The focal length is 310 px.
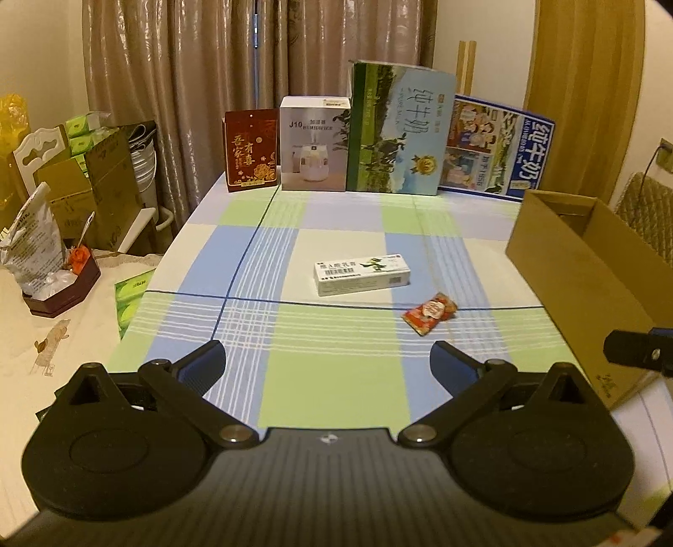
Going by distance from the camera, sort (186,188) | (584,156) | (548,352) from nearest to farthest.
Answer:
(548,352) < (584,156) < (186,188)

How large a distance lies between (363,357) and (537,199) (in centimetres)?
35.0

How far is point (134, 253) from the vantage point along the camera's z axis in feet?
3.57

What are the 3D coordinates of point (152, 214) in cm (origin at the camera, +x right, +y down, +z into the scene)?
(-79.9, -24.0, 126.0)

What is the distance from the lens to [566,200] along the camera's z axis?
1.405ft

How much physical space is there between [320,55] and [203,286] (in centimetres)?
129.3

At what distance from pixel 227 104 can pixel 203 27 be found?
429 mm

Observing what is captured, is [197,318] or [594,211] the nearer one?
[197,318]

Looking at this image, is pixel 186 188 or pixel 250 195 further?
pixel 186 188

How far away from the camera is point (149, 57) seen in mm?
1082

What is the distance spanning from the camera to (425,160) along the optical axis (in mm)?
599

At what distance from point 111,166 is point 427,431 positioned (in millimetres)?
1274

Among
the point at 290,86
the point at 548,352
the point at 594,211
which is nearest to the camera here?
the point at 548,352

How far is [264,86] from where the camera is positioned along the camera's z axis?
124.1 centimetres

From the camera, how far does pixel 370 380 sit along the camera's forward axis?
0.31 meters

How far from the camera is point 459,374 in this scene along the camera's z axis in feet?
0.35

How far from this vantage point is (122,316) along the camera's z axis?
566 millimetres

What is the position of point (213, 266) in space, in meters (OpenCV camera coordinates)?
(-0.171, -0.001, 0.445)

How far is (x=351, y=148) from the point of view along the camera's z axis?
58.4 centimetres

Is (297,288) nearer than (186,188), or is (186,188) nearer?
(297,288)

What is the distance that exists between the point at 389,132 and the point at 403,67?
13.5 cm

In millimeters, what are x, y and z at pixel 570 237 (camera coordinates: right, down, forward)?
(323, -39, 329)

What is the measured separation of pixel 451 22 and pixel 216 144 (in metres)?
1.25
